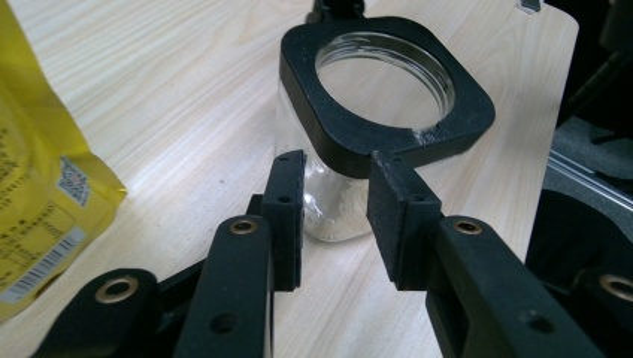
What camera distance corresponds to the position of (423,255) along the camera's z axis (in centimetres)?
8.1

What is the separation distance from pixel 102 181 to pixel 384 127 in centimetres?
13.3

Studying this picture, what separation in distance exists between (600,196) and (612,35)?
122.9 centimetres

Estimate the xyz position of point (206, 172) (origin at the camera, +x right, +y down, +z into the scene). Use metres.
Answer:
(-0.064, -0.004, 0.188)

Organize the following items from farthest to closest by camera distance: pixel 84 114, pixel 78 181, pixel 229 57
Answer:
1. pixel 229 57
2. pixel 84 114
3. pixel 78 181

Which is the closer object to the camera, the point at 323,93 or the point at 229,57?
the point at 323,93

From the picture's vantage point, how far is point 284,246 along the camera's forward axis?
82 mm

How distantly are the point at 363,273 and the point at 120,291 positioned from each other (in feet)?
0.42

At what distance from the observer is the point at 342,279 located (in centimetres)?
16.5

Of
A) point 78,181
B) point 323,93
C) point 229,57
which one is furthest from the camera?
point 229,57

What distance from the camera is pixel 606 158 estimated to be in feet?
4.03

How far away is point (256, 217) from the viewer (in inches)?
3.02

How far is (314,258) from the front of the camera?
0.17 m

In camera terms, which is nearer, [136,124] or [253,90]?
[136,124]

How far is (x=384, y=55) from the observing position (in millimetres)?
144

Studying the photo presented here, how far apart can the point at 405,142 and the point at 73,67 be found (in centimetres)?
23.4

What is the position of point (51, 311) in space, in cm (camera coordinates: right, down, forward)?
(-11.5, 5.7, 13.9)

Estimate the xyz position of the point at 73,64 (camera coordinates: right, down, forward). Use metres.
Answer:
(-0.164, -0.078, 0.218)

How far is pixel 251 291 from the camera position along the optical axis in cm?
5.6

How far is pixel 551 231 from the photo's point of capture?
30.1 cm

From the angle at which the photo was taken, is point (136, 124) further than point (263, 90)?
No

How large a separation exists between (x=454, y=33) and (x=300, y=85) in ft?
0.89

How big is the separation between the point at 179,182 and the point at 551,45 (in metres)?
0.37
